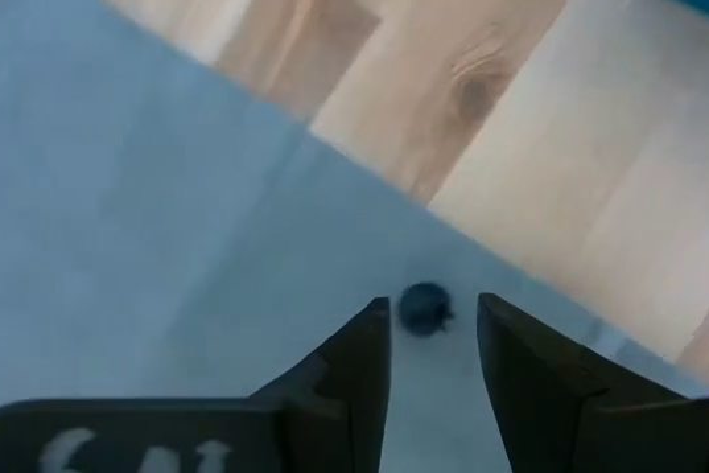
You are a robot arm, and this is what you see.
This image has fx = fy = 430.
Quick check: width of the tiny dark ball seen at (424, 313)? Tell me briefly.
The width across the tiny dark ball seen at (424, 313) works out to 1.6 cm.
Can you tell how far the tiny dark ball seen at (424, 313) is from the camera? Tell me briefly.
The tiny dark ball seen at (424, 313) has a depth from the camera of 12.9 cm.
